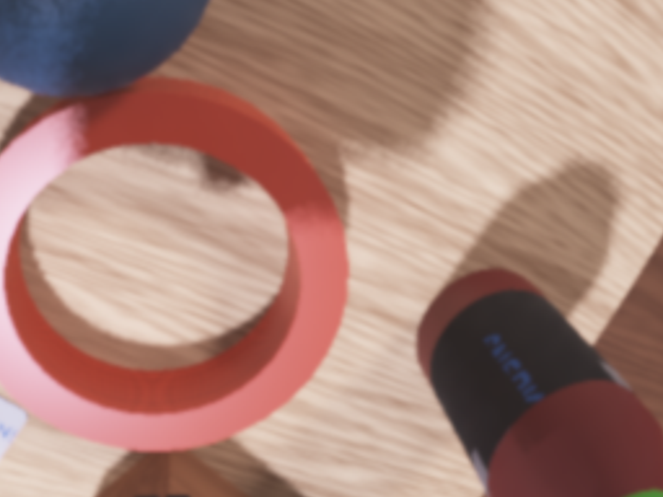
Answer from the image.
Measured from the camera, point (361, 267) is 0.21 meters away.
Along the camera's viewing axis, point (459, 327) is 0.20 meters out.
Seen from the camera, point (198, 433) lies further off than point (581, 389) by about 0.03 meters.
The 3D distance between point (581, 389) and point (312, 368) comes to 0.07 meters.
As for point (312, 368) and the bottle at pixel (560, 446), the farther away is point (312, 368).
